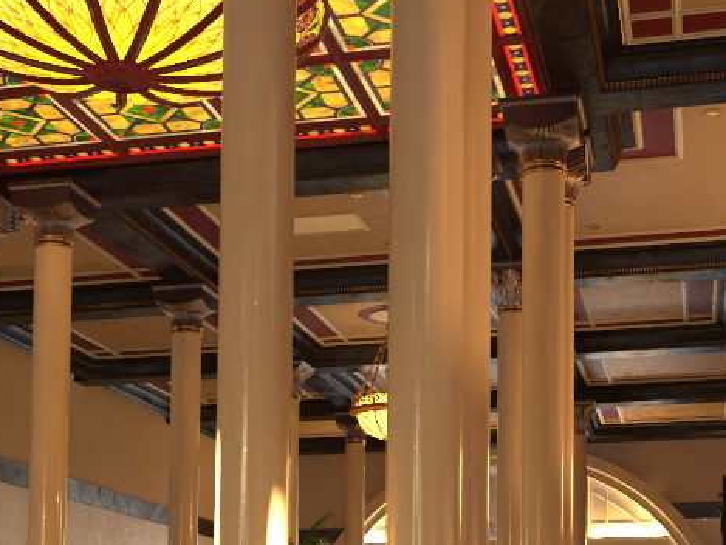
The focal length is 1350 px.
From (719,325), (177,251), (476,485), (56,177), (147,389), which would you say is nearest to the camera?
(476,485)

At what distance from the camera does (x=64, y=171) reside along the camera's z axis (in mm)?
13750

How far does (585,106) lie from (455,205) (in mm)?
5456

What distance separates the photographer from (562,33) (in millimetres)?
10372

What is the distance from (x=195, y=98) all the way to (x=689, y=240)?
273 inches

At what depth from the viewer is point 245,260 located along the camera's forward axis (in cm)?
648

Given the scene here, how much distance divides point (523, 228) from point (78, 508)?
486 inches

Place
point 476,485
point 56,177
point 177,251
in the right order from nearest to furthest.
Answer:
point 476,485
point 56,177
point 177,251

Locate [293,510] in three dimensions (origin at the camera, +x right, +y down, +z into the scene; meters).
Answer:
(-1.01, 3.46, 19.75)

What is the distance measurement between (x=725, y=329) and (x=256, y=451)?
14281 millimetres

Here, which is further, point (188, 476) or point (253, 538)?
point (188, 476)

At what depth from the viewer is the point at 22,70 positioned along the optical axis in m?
10.6

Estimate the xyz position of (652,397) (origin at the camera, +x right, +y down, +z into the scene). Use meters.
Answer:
(4.98, 2.10, 23.14)

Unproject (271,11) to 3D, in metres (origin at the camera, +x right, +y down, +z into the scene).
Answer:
(-0.45, -1.19, 6.83)

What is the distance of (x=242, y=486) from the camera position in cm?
617

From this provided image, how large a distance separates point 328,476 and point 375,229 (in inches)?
558

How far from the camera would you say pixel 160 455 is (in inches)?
979

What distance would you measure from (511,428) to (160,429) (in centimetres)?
1132

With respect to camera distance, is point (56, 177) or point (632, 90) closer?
point (632, 90)

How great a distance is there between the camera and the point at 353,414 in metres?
18.6

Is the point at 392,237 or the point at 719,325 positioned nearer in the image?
the point at 392,237

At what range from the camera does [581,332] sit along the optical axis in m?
19.8

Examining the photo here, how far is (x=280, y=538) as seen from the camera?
6.17m
